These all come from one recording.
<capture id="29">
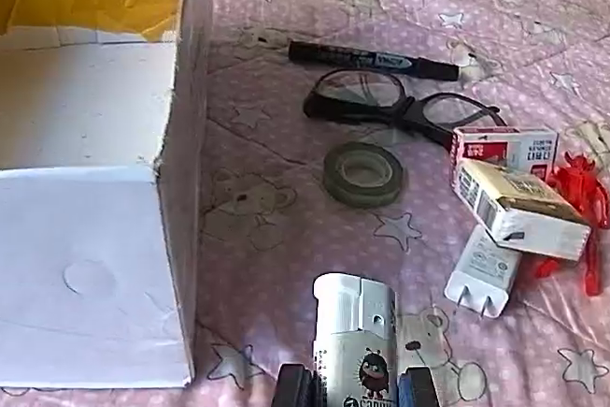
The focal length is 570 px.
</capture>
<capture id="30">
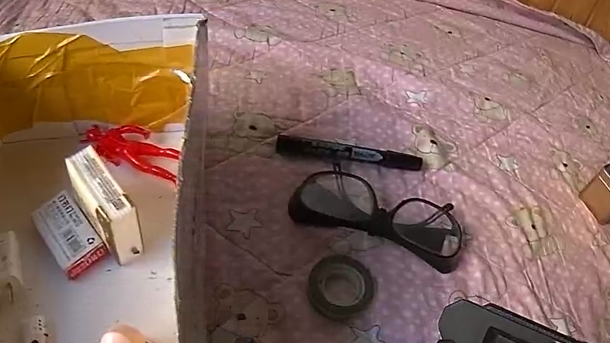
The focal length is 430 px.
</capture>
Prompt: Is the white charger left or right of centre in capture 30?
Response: left

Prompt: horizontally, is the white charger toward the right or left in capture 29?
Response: right

